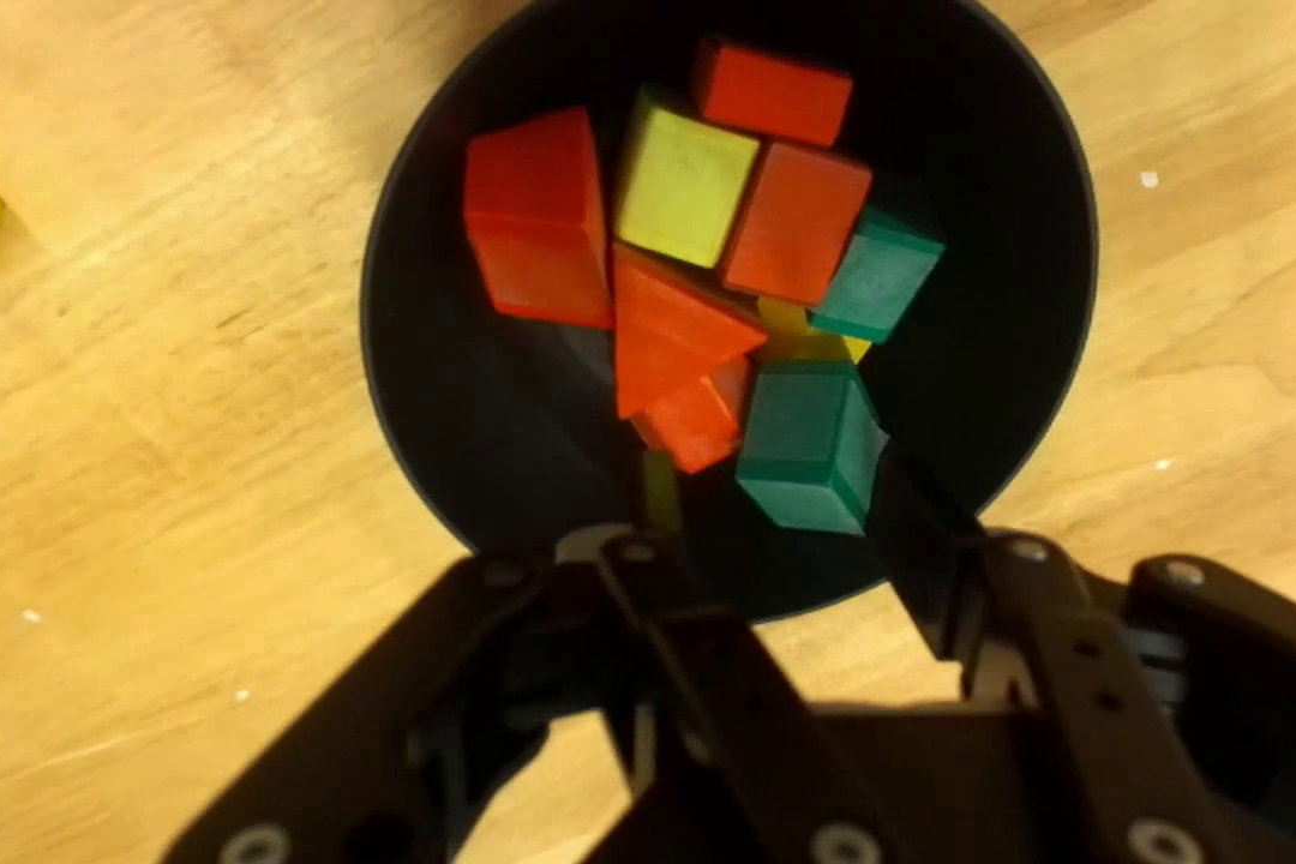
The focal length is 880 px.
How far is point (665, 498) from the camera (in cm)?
14.4
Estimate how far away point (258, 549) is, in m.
0.304
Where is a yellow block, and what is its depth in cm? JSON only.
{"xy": [687, 185], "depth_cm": 20.7}
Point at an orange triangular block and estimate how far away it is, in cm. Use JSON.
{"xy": [677, 330], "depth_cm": 22.6}
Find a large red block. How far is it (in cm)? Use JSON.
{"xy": [539, 216], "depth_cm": 20.2}
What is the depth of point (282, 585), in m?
0.313
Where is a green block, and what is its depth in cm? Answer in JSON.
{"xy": [809, 444], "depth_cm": 22.4}
